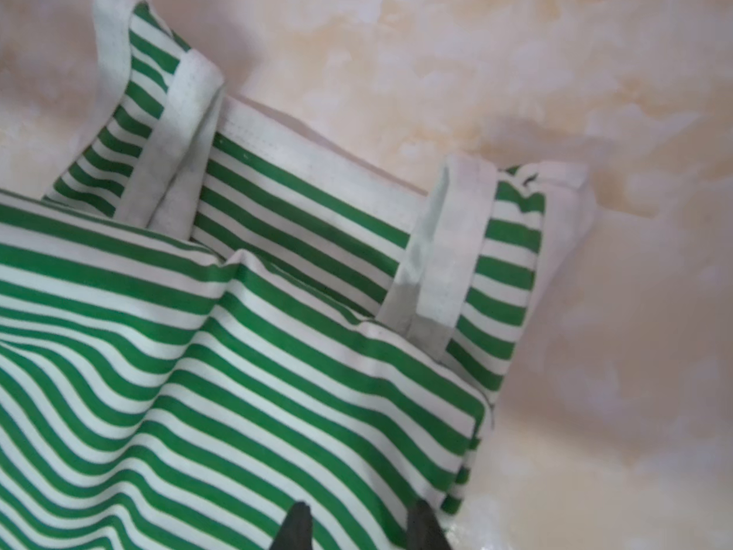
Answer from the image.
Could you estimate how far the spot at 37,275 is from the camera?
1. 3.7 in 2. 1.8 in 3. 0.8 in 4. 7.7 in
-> 1. 3.7 in
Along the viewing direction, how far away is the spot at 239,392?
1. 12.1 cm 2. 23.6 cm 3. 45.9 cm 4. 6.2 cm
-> 1. 12.1 cm
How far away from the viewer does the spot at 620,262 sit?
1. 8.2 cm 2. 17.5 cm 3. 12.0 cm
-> 3. 12.0 cm
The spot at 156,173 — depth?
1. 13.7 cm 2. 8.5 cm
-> 1. 13.7 cm
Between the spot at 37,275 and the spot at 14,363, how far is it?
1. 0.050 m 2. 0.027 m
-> 1. 0.050 m
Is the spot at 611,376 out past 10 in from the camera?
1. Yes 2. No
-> 2. No
